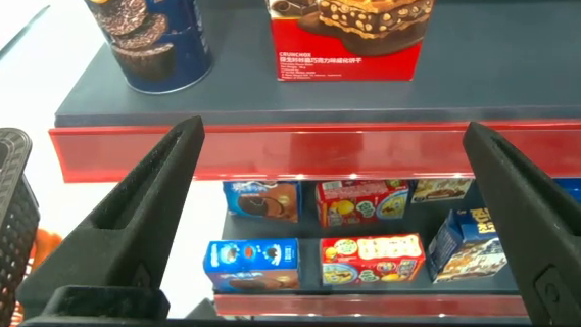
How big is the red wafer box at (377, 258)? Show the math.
Physical size ≈ 15.1 cm
Opposite edges: (322, 262), (424, 256)
Apparent size = √((424 − 322)² + (262 − 256)²) = 102 px
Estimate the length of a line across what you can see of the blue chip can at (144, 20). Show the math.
Physical size ≈ 6.0 cm
Opposite edges: (103, 32), (196, 5)
Apparent size = √((196 − 103)² + (32 − 5)²) = 97 px
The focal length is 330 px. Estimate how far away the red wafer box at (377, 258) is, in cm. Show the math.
Depth = focal length × physical size ÷ apparent size = 330 × 15.1 ÷ 102 = 48.9 cm
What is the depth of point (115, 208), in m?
0.082
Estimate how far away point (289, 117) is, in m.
0.215
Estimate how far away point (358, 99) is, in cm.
21.8
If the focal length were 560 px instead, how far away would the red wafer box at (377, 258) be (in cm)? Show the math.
Depth = focal length × physical size ÷ apparent size = 560 × 15.1 ÷ 102 = 82.9 cm
